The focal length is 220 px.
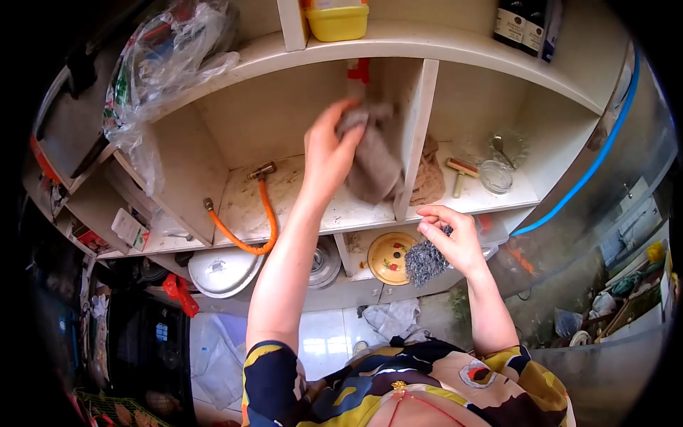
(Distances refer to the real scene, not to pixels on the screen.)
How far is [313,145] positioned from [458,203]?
38.5 centimetres

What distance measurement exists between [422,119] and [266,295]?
311 mm

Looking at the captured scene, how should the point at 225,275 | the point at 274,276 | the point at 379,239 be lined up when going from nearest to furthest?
the point at 274,276, the point at 225,275, the point at 379,239

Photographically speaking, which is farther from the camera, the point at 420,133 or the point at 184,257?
the point at 184,257

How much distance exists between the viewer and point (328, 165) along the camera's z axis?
0.861 feet

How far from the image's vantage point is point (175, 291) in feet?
1.972

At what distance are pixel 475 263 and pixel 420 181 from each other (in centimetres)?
25.1

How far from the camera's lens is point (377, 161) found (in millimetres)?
317

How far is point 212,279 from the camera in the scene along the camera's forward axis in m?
0.553

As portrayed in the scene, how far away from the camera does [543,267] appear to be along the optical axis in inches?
49.23

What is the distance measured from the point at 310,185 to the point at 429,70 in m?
0.200

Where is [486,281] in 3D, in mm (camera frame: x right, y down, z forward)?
(201, 89, 280)

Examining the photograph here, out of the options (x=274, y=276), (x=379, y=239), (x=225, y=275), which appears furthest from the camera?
(x=379, y=239)

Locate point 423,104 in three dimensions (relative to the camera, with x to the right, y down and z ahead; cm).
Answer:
(8.6, -14.5, 23.0)

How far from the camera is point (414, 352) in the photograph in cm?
34.5

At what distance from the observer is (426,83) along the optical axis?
0.206m

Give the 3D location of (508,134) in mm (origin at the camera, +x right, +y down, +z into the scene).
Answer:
(468, -269, 499)

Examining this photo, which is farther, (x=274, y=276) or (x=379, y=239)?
(x=379, y=239)

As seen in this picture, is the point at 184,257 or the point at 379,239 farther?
the point at 379,239

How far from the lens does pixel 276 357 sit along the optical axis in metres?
0.232

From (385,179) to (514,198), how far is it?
42.7 centimetres

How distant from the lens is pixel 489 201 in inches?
19.39

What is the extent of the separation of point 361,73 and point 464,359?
51.8 cm
